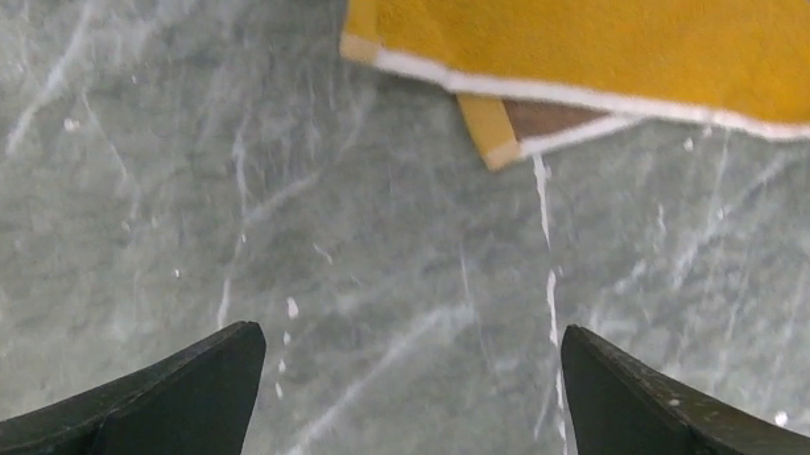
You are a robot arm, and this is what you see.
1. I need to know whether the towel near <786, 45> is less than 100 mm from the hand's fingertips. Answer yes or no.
No
